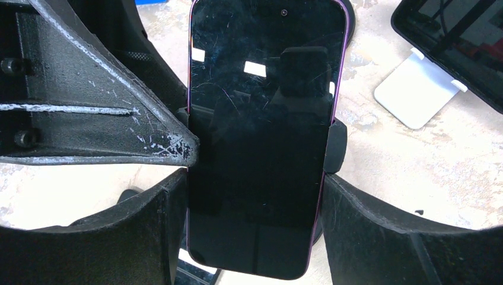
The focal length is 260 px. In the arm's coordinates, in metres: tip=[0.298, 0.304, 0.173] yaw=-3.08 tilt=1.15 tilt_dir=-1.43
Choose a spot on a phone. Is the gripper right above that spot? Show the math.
Phone: pixel (266, 53)
Spot straight below the gripper: (253, 172)
Gap right in the image ≈ 0.015 m
Gap up in the image ≈ 0.046 m
Image right, in the arm's axes = (cos(yaw), sin(yaw)) = (cos(-3.08), sin(-3.08)) = (-0.998, -0.062)
Image up, in the arm's axes = (-sin(yaw), cos(yaw)) = (0.062, -0.998)
Move = gap right × image right + gap up × image up = 0.015 × (-0.998, -0.062) + 0.046 × (0.062, -0.998) = (-0.012, -0.047) m
Target = tip + move = (0.298, 0.304) + (-0.012, -0.047) = (0.286, 0.257) m
Length of the move = √((-0.012)² + (-0.047)²) = 0.049 m
Lined up (within 0.02 m)? 0.049 ≥ 0.02, so no
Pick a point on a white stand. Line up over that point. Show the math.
White stand: pixel (418, 88)
Spot straight below the gripper: (253, 172)
Gap right in the image ≈ 0.164 m
Gap up in the image ≈ 0.113 m
Image right, in the arm's axes = (cos(yaw), sin(yaw)) = (cos(-3.08), sin(-3.08)) = (-0.998, -0.062)
Image up, in the arm's axes = (-sin(yaw), cos(yaw)) = (0.062, -0.998)
Move = gap right × image right + gap up × image up = 0.164 × (-0.998, -0.062) + 0.113 × (0.062, -0.998) = (-0.157, -0.123) m
Target = tip + move = (0.298, 0.304) + (-0.157, -0.123) = (0.141, 0.181) m
Length of the move = √((-0.157)² + (-0.123)²) = 0.199 m
Already lined up (within 0.02 m)? 0.199 ≥ 0.02, so no
